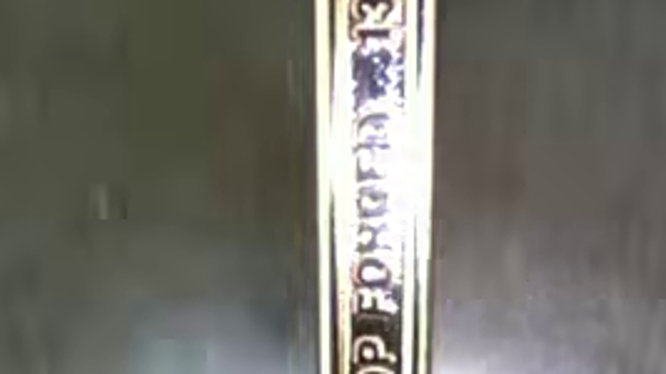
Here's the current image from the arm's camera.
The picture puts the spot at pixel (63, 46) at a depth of 27.2 centimeters.
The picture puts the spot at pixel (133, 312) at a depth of 26.4 centimeters.
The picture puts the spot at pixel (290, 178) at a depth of 26.8 centimeters.
